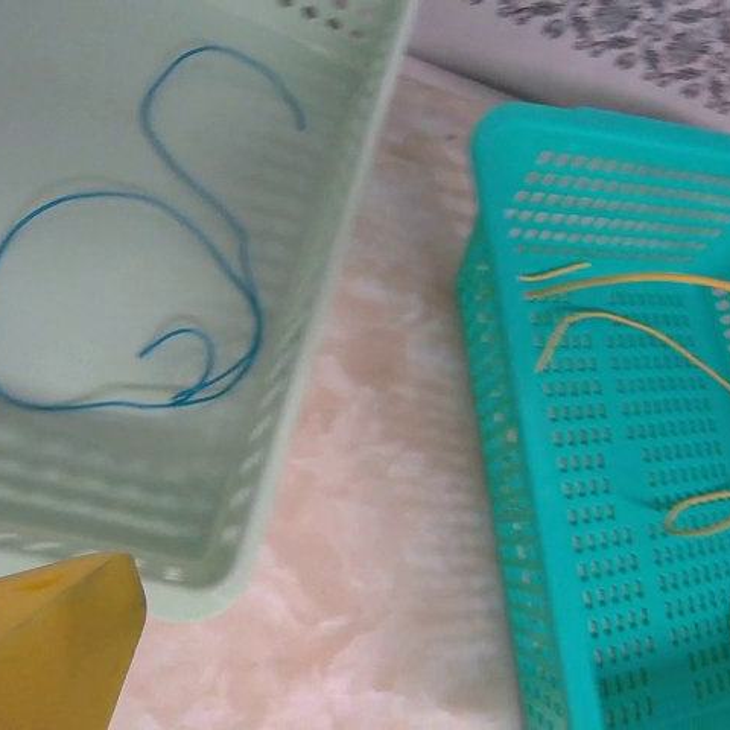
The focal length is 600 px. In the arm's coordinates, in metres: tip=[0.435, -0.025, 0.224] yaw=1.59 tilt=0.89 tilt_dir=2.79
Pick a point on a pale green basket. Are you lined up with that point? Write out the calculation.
Pale green basket: at (111, 502)
Spot straight below the gripper: (253, 588)
Offset right in the picture ~ -0.064 m
Offset up in the picture ~ 0.034 m
Picture right, in the arm's axes = (cos(yaw), sin(yaw)) = (cos(1.59), sin(1.59)) = (-0.019, 1.000)
Picture up, in the arm's axes = (-sin(yaw), cos(yaw)) = (-1.000, -0.019)
Move = offset right * picture right + offset up * picture up = -0.064 * (-0.019, 1.000) + 0.034 * (-1.000, -0.019) = (-0.033, -0.065) m
Goal = tip + move = (0.435, -0.025) + (-0.033, -0.065) = (0.402, -0.090) m
Length of the move = sqrt((-0.033)**2 + (-0.065)**2) = 0.073 m
Lined up (within 0.02 m)? 0.073 >= 0.02, so no
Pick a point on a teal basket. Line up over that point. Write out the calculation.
Teal basket: at (644, 134)
Spot straight below the gripper: (253, 588)
Offset right in the picture ~ 0.153 m
Offset up in the picture ~ 0.219 m
Picture right, in the arm's axes = (cos(yaw), sin(yaw)) = (cos(1.59), sin(1.59)) = (-0.019, 1.000)
Picture up, in the arm's axes = (-sin(yaw), cos(yaw)) = (-1.000, -0.019)
Move = offset right * picture right + offset up * picture up = 0.153 * (-0.019, 1.000) + 0.219 * (-1.000, -0.019) = (-0.222, 0.149) m
Goal = tip + move = (0.435, -0.025) + (-0.222, 0.149) = (0.213, 0.124) m
Length of the move = sqrt((-0.222)**2 + 0.149**2) = 0.267 m
Lined up to begin with (within 0.02 m)? 0.267 >= 0.02, so no
